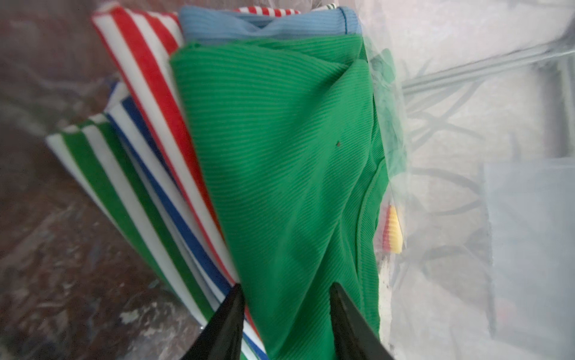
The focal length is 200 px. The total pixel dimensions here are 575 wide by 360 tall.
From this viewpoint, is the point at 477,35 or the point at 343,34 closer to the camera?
the point at 343,34

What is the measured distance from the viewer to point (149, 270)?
0.088 metres

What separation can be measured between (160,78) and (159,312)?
92 mm

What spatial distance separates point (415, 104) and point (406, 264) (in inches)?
18.13

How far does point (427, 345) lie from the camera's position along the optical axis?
1.753ft

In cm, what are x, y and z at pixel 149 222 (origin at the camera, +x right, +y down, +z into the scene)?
(-5.5, 1.6, 8.1)

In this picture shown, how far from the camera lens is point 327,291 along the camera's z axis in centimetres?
10.5

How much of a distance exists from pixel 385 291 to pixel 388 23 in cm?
58.0

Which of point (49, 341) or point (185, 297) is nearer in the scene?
point (49, 341)

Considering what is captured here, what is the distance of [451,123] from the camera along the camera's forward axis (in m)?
0.580

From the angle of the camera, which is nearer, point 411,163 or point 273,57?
point 273,57

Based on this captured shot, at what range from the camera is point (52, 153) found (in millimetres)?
66

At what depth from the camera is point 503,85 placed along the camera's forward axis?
1.723 ft

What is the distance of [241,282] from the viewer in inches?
3.43

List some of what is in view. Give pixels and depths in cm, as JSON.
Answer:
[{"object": "table", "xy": [47, 264], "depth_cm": 6.5}]

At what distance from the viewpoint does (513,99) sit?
0.512 metres

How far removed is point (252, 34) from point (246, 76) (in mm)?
27

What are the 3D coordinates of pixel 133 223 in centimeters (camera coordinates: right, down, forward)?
(-6.0, 1.6, 7.9)
